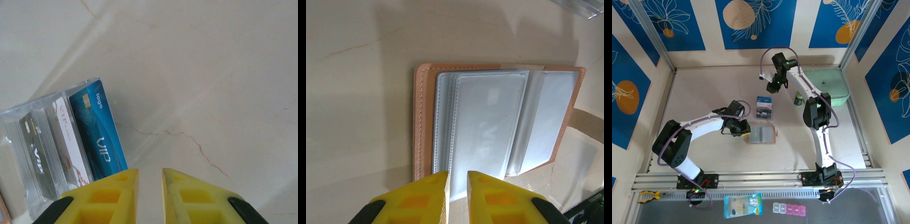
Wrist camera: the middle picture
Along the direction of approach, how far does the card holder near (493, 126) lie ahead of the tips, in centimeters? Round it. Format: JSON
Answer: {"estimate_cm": 4}
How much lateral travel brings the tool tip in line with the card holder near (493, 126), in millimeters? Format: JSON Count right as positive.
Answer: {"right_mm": 24}
